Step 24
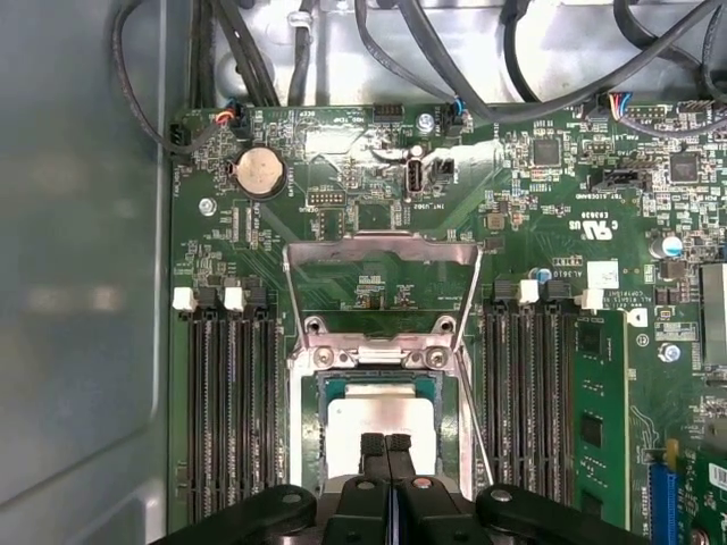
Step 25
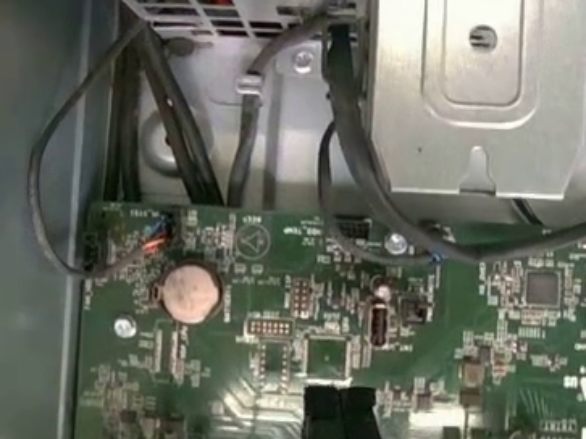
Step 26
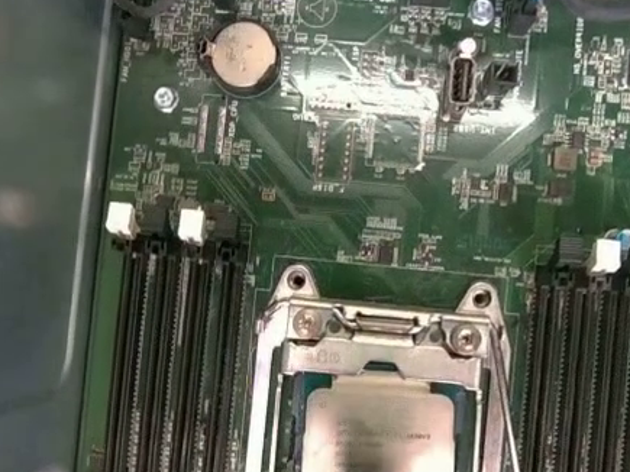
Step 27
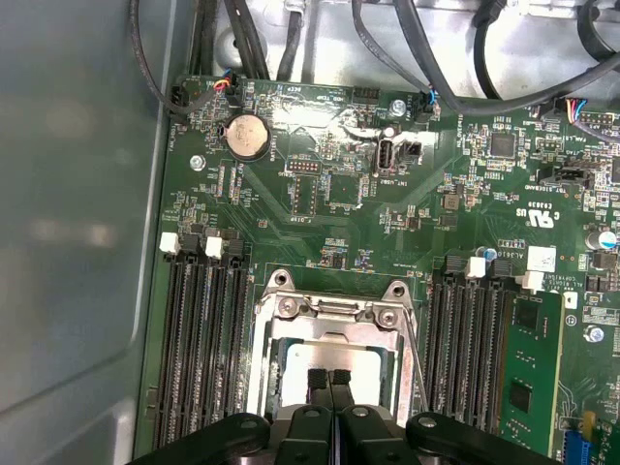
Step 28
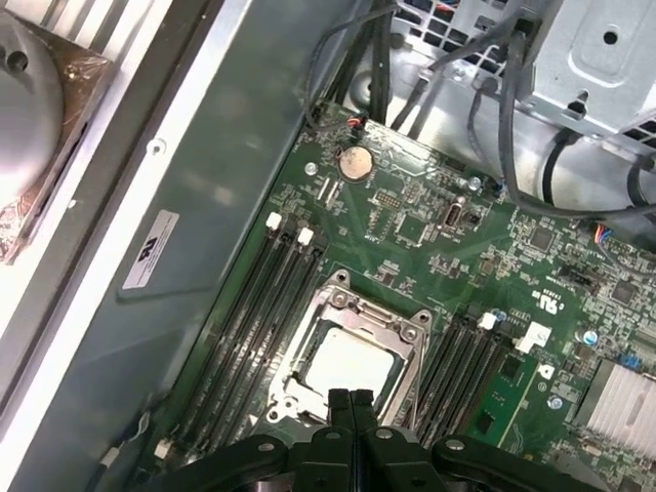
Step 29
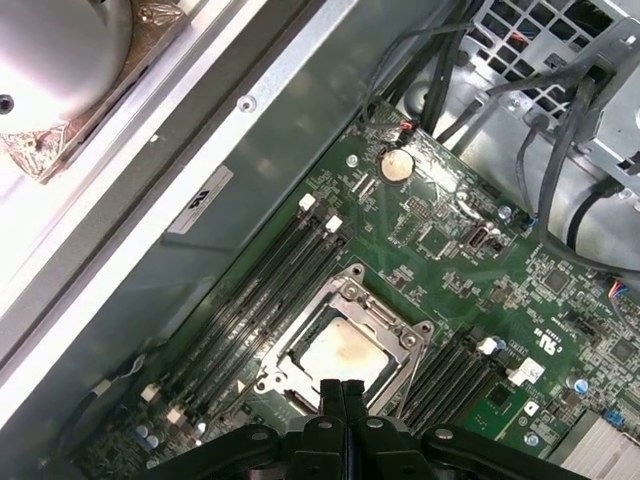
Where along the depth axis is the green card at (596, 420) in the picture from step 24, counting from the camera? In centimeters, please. 16.5 cm.
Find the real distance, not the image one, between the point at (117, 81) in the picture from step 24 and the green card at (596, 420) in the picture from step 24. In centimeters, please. 21.3 cm.
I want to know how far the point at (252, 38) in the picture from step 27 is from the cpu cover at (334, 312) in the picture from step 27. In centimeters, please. 14.6 cm.
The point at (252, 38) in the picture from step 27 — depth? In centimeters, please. 19.9 cm.
